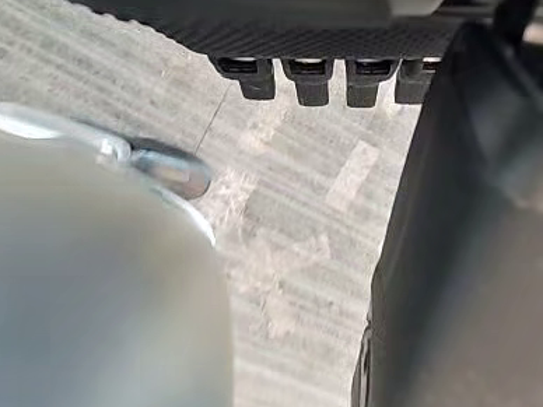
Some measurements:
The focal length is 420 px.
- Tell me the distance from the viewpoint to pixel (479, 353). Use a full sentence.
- The estimated depth of pixel (479, 353) from the camera is 5.5 cm.
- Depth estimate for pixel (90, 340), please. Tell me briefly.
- The distance from the camera to pixel (90, 340) is 15.2 cm.
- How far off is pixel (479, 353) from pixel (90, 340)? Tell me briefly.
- The straight-line distance between pixel (90, 340) and pixel (479, 353) is 13.2 cm.
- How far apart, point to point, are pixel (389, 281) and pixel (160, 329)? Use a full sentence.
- Taking depth into account, pixel (389, 281) and pixel (160, 329) are 10.8 cm apart.
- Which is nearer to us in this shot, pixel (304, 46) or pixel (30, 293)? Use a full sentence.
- In this photo, of pixel (304, 46) and pixel (30, 293), the one closer to the camera is pixel (304, 46).
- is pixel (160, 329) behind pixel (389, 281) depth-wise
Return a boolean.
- True
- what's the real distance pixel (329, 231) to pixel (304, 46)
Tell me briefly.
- From pixel (329, 231) to pixel (304, 46) it is 60.0 cm.
